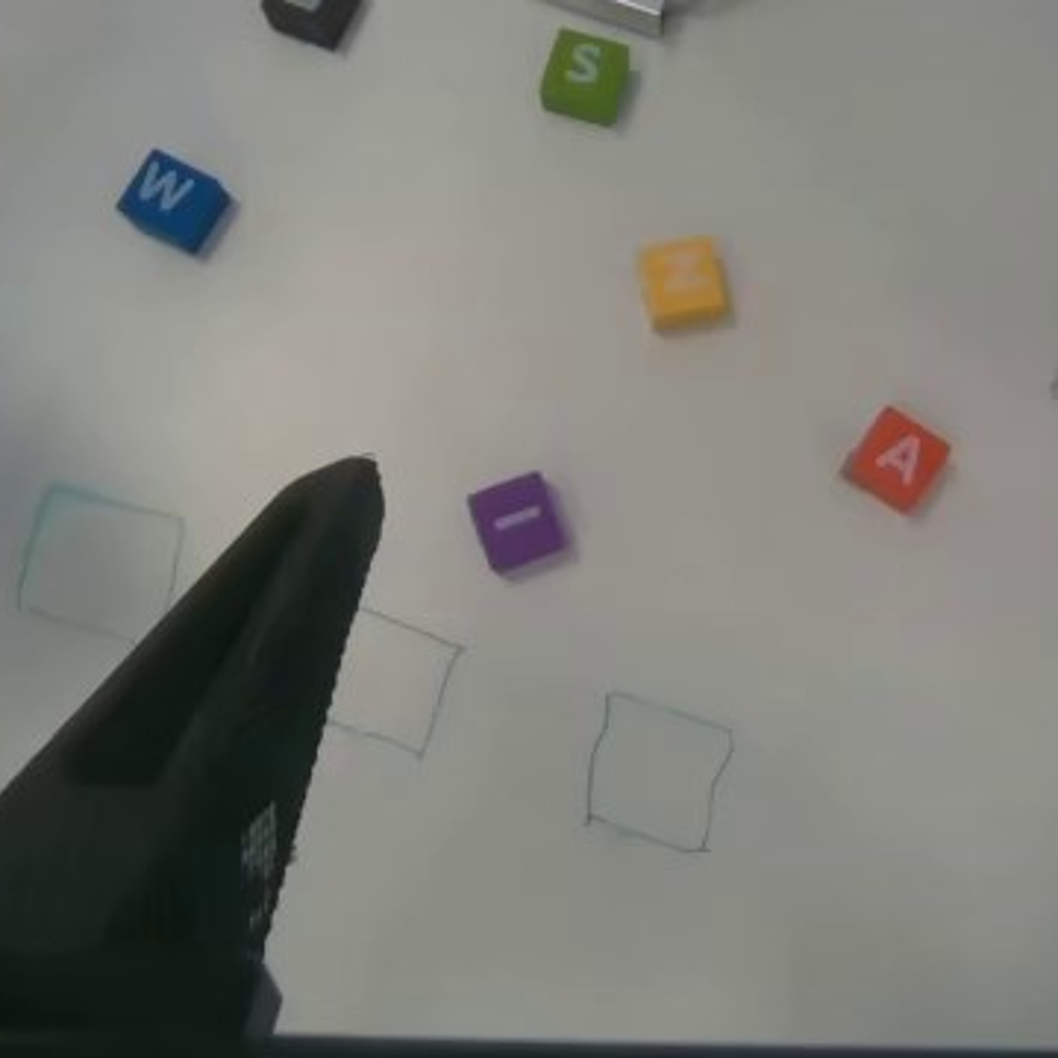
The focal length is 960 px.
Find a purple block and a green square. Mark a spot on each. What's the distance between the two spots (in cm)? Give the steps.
Purple block: pixel (518, 512), depth ~ 35.8 cm
Green square: pixel (583, 86), depth ~ 38.6 cm
Gap across the image ~ 17.5 cm
Depth gap = 38.6 - 35.8 = 2.8 cm
Distance = sqrt(gap across the image**2 + depth gap**2) = sqrt(17.5**2 + 2.8**2) = 17.7 cm
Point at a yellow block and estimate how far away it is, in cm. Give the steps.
Pixel: (680, 268)
Opposite edges: (675, 241), (692, 324)
Apparent size = sqrt((692 - 675)**2 + (324 - 241)**2) = 85 px
Physical size ~ 3.4 cm
Depth = focal length * physical size / apparent size = 960 * 3.4 / 85 = 38.4 cm
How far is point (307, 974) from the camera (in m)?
0.34
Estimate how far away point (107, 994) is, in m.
0.06
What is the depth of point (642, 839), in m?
0.36
